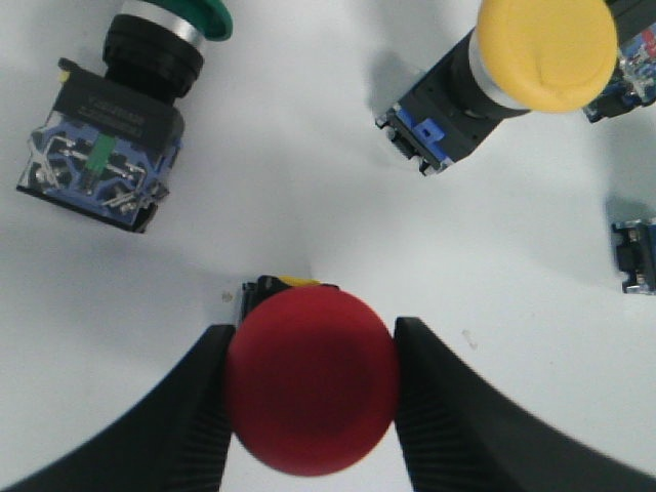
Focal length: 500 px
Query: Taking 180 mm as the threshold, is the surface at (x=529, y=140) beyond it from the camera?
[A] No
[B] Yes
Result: B
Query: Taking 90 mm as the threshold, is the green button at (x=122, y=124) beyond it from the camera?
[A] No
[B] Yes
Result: B
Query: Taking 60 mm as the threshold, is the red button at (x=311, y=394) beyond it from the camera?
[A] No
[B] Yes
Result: B
